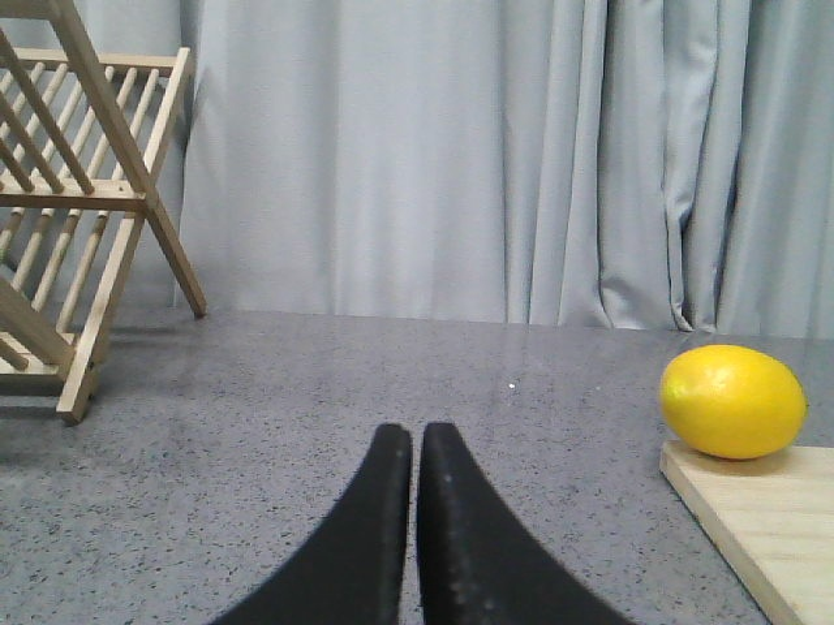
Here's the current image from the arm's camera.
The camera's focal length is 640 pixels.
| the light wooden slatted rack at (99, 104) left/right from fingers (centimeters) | left: 20.9 |
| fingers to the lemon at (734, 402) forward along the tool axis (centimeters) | 20.2 |
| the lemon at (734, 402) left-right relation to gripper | right |
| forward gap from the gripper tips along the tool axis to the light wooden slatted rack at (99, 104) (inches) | 14.1 |
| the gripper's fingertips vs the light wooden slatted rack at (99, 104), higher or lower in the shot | lower |
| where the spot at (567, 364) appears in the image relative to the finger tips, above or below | above |
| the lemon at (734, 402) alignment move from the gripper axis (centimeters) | right: 17.2 and down: 10.8 |
